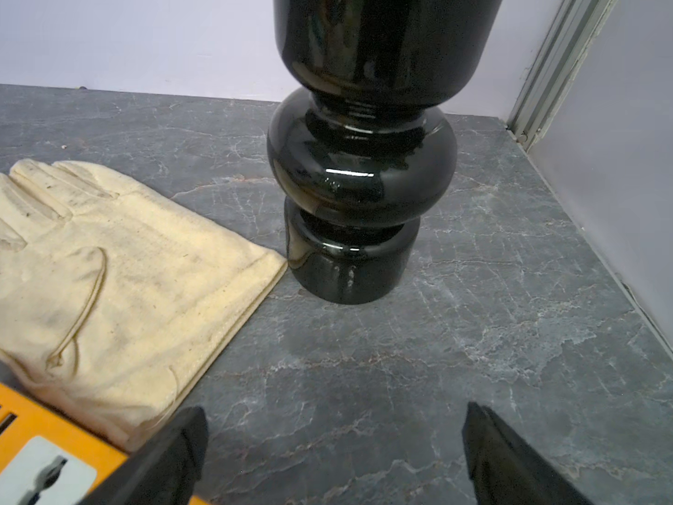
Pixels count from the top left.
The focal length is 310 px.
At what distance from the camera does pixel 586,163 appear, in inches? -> 13.8 inches
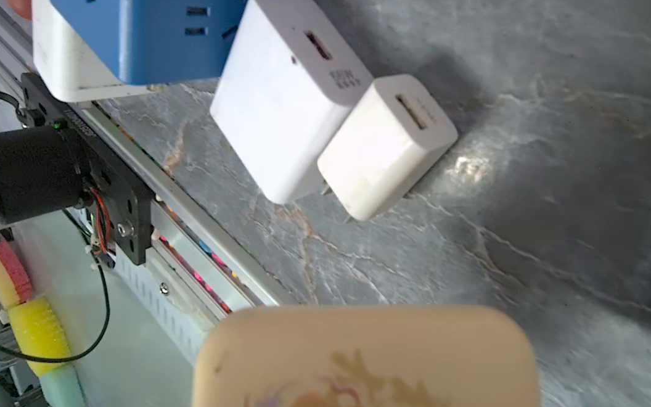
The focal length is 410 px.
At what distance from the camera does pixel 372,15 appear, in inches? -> 5.3 inches
